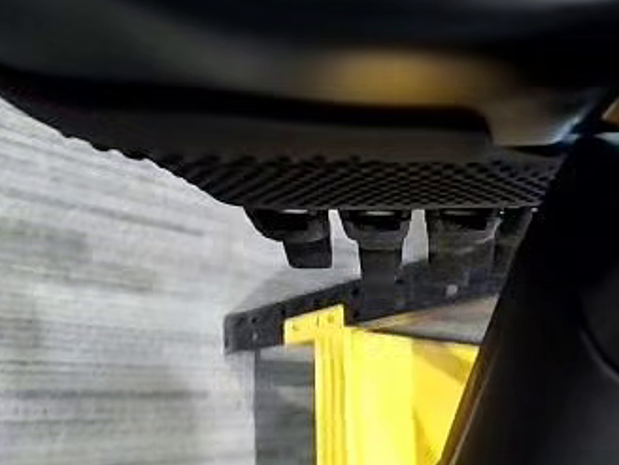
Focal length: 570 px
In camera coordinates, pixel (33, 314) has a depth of 57.1 cm.
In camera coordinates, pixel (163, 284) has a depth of 64.5 cm.
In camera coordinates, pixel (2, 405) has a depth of 54.0 cm.
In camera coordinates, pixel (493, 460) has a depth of 6.6 cm.
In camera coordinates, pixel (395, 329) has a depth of 53.1 cm.
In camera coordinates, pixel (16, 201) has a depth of 58.6 cm.
